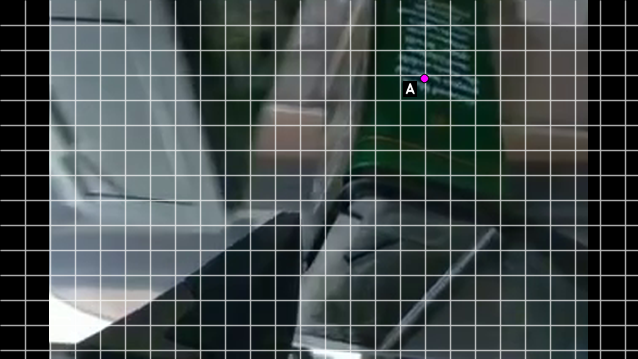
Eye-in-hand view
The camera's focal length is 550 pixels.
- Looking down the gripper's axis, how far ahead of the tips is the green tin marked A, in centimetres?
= 1.0
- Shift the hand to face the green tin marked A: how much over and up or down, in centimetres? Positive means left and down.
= -0.5, -3.2
